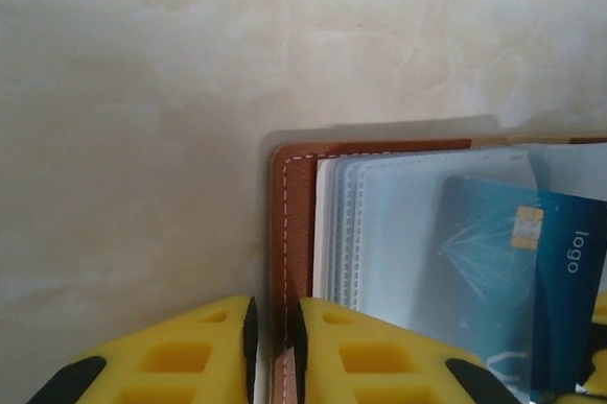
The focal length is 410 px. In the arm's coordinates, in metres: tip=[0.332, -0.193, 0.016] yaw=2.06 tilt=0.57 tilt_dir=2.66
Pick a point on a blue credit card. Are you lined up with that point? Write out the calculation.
Blue credit card: pixel (515, 261)
Going straight down, the gripper lands at: (276, 316)
Error right in the picture ≈ 0.062 m
Error up in the picture ≈ 0.008 m
Picture right, in the arm's axes = (cos(yaw), sin(yaw)) = (cos(2.06), sin(2.06)) = (-0.470, 0.883)
Picture up, in the arm's axes = (-sin(yaw), cos(yaw)) = (-0.883, -0.470)
Move = error right × picture right + error up × picture up = 0.062 × (-0.470, 0.883) + 0.008 × (-0.883, -0.470) = (-0.036, 0.051) m
New position = tip + move = (0.332, -0.193) + (-0.036, 0.051) = (0.296, -0.142) m
Distance to move = √((-0.036)² + 0.051²) = 0.062 m
Lined up (within 0.02 m)? 0.062 ≥ 0.02, so no
